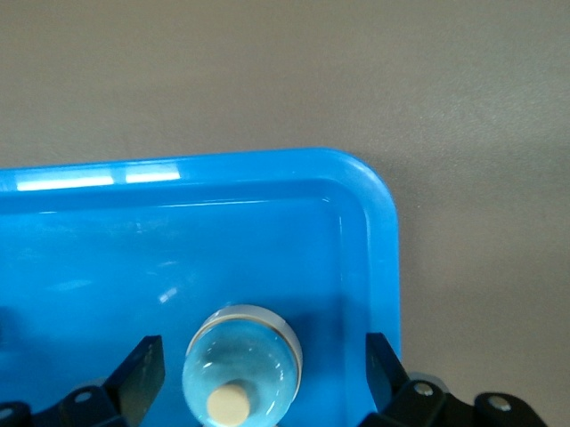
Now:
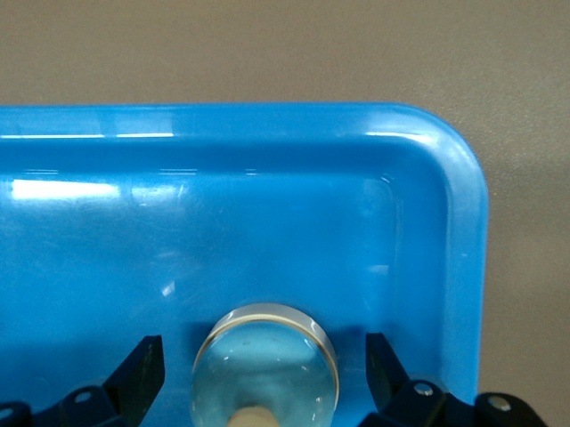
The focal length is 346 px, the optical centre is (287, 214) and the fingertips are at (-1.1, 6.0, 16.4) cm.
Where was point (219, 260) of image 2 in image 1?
[204, 271]
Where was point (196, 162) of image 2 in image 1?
[183, 197]
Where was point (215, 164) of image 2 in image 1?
[198, 197]
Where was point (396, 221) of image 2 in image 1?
[337, 233]
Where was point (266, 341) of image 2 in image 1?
[239, 335]
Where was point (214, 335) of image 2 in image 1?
[201, 331]
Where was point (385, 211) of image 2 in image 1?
[329, 226]
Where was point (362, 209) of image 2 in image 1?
[311, 226]
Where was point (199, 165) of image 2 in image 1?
[187, 199]
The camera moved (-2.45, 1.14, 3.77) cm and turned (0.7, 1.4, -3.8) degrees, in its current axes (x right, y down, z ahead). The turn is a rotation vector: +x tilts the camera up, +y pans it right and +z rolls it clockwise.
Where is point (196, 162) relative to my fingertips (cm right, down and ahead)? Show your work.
Same point in image 1: (183, 197)
Lens distortion: small
With the camera's turn undone = (183, 197) rotated by (-0.7, -1.4, 3.8) degrees = (175, 194)
Disparity in y = 194 - 162 = 32 px
Pixels from centre = 194 - 214 = -20 px
Depth = (focal length * move down - pixels from centre * move ahead) / disparity = (346 * 1.14 - (-20) * 3.77) / 32 = (394.44 - (-75.4)) / 32 = 469.84 / 32 = 14.7 cm
Right of the camera = (x - centre x) * depth / focal length = (196 - 287) * 14.7 / 346 = -3.9 cm
Down from the camera = (y - centre y) * depth / focal length = (162 - 214) * 14.7 / 346 = -2.2 cm
Offset = (right, down, depth) - fingertips = (-3.9, -2.2, 14.7) - (-1.1, 6.0, 16.4) = (-2.8, -8.2, -1.7) cm
If I closed now, would that point be between the fingertips? no
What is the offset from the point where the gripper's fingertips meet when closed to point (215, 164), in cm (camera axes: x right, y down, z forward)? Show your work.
Same point in image 1: (198, 197)
Lens distortion: small
With the camera's turn undone = (198, 197) rotated by (-0.7, -1.4, 3.8) degrees = (190, 195)
Disparity in y = 195 - 164 = 31 px
Pixels from centre = 195 - 214 = -19 px
Depth = (focal length * move down - pixels from centre * move ahead) / disparity = (346 * 1.14 - (-19) * 3.77) / 31 = (394.44 - (-71.63)) / 31 = 466.07 / 31 = 15.0 cm
Right of the camera = (x - centre x) * depth / focal length = (215 - 287) * 15.0 / 346 = -3.1 cm
Down from the camera = (y - centre y) * depth / focal length = (164 - 214) * 15.0 / 346 = -2.2 cm
Offset = (right, down, depth) - fingertips = (-3.1, -2.2, 15.0) - (-1.1, 6.0, 16.4) = (-2.0, -8.2, -1.4) cm
If I closed now, would that point be between the fingertips? no
